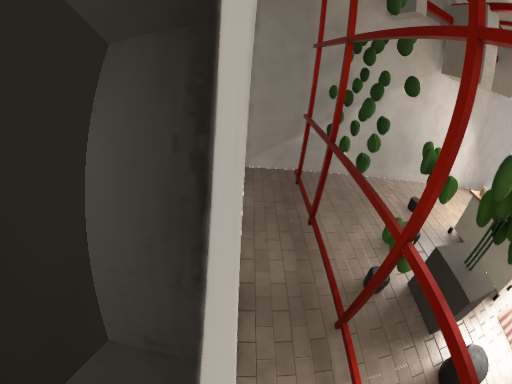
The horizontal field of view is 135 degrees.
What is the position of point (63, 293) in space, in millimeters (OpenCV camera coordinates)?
(-111, 59, 81)

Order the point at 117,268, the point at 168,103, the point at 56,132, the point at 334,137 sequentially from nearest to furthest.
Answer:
the point at 56,132
the point at 117,268
the point at 168,103
the point at 334,137

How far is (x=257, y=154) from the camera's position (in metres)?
3.822

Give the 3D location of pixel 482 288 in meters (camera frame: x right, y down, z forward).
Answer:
(2.120, 0.903, 1.089)

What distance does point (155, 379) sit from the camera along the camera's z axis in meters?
0.181

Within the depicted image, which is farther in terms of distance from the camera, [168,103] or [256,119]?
[256,119]

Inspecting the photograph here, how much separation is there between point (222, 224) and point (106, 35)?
163mm

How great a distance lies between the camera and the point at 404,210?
10.371 feet

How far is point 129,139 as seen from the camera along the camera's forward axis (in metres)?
0.164

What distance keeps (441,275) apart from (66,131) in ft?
8.092

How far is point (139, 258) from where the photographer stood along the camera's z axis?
19.2 cm

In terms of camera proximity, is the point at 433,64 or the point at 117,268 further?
the point at 433,64

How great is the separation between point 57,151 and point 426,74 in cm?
488.9

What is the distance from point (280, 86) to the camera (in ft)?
10.373

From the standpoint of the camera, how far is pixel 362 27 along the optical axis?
252.7 cm

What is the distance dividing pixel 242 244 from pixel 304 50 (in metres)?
2.950

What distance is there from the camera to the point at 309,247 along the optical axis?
2404mm

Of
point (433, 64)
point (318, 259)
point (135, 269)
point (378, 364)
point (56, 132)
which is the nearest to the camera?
point (56, 132)

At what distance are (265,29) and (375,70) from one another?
76.85 inches

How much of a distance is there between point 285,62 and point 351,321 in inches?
136.85

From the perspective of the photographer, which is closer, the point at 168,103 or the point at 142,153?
the point at 142,153

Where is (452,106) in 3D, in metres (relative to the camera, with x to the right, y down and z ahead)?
(4.282, -1.863, 3.111)

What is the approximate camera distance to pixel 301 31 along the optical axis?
8.697 feet
